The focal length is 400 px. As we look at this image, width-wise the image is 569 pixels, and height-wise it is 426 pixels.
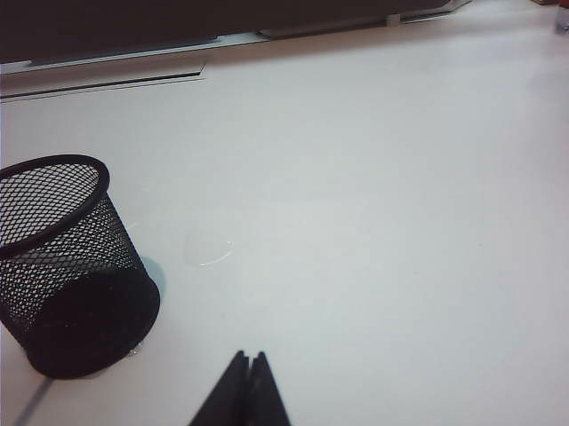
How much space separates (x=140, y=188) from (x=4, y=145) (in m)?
0.248

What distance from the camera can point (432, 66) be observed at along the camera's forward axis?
541 millimetres

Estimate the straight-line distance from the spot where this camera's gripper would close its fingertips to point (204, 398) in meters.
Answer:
0.141

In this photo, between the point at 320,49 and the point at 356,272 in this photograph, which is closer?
the point at 356,272

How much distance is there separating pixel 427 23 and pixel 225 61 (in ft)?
1.141

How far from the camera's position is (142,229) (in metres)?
0.338

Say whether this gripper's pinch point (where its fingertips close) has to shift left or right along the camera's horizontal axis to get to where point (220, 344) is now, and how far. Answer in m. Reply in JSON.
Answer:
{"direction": "left", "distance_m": 0.032}

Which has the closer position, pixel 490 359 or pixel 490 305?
pixel 490 359

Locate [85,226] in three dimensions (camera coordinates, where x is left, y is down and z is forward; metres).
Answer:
(0.102, 0.008, 0.204)

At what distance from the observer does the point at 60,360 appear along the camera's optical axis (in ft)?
0.757

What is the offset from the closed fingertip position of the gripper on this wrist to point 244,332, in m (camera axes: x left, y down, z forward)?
(0.018, 0.036, 0.150)

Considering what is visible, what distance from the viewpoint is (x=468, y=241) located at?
0.282 metres

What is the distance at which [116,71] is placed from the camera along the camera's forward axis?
68.4 cm

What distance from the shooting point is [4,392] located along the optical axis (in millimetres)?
233

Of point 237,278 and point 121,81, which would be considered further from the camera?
point 121,81

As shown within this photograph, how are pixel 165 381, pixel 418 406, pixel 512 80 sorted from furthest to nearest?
pixel 512 80 > pixel 165 381 > pixel 418 406

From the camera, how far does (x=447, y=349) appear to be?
0.222 meters

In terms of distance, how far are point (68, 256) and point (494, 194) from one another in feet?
0.975

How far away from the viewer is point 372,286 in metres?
0.262

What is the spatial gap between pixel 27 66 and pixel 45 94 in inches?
8.32

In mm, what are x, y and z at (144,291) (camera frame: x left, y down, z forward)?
(93, 51, 261)

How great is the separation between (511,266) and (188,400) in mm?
212

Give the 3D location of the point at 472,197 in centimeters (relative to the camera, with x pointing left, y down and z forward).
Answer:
(-14.4, -1.1, 31.9)

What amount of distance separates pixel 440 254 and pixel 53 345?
0.800 ft

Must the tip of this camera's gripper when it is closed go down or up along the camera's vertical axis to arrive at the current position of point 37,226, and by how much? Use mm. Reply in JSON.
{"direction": "up", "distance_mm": 28}

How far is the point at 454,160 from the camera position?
36.3 cm

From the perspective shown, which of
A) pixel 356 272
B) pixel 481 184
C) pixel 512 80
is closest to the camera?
pixel 356 272
